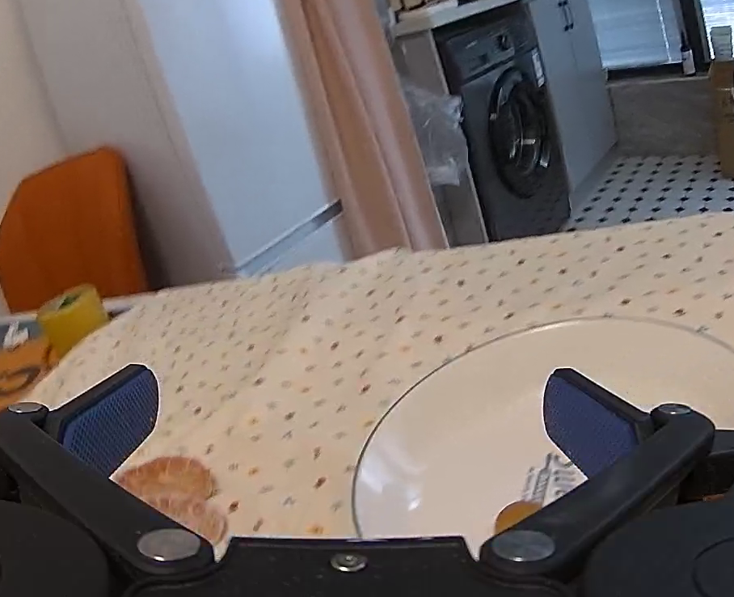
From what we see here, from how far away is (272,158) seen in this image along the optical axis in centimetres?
119.6

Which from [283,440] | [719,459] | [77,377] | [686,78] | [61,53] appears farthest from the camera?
[686,78]

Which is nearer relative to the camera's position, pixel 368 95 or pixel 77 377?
pixel 77 377

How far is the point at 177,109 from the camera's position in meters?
1.016

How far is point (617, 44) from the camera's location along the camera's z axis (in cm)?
244.5

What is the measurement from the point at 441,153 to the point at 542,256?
110.8 centimetres

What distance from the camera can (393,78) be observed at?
4.339ft

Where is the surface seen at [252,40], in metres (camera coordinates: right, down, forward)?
(-0.231, -0.517, 1.125)

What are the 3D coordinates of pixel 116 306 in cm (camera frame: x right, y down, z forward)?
(-31.0, 1.5, 70.6)

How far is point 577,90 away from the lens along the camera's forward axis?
222.3cm

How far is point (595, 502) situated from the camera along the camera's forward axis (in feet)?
0.221

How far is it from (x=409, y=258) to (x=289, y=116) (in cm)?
75.7

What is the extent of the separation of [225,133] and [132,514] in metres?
1.119

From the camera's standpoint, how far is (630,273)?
433mm

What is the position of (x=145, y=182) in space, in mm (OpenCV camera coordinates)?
(-461, -234, 1176)

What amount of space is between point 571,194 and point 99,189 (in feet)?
5.742

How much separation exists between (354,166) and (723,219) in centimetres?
96.5

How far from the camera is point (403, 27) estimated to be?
59.23 inches

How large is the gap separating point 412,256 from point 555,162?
1.692 metres

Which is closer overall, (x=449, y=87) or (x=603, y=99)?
(x=449, y=87)

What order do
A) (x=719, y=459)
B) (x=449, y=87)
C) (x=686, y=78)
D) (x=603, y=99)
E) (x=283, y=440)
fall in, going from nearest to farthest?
(x=719, y=459)
(x=283, y=440)
(x=449, y=87)
(x=686, y=78)
(x=603, y=99)

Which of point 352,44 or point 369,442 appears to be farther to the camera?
point 352,44

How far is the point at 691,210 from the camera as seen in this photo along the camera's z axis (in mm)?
1972
